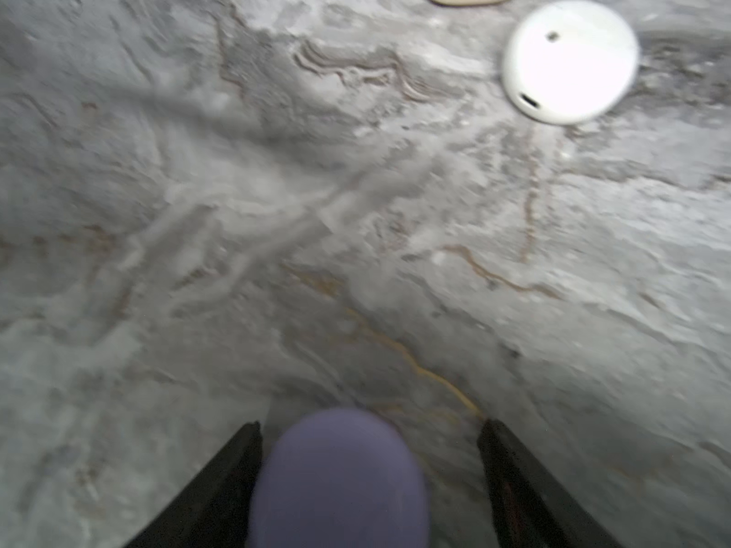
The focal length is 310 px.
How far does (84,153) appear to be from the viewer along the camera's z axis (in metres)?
0.144

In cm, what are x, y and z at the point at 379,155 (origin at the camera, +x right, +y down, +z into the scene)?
(0.6, -4.8, 13.0)

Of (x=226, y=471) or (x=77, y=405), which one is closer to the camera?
(x=226, y=471)

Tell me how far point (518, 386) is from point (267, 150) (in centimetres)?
13.3

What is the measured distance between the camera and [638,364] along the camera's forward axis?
0.101 metres

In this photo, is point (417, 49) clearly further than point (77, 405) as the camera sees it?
Yes

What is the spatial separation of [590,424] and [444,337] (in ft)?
0.170

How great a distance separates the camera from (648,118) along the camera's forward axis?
0.124 meters

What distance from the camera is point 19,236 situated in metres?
0.135

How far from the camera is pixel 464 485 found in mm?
96

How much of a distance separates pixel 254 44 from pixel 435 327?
0.158 m

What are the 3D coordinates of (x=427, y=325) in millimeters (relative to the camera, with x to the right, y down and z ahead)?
(22, 17, 110)

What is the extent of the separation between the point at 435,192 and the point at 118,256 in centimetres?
13.2

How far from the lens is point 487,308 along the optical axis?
11.0 cm

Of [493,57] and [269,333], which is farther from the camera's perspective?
[493,57]

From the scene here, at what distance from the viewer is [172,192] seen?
0.134 metres

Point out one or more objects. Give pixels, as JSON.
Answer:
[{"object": "lilac case", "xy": [338, 478]}]

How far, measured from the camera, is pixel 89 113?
151mm
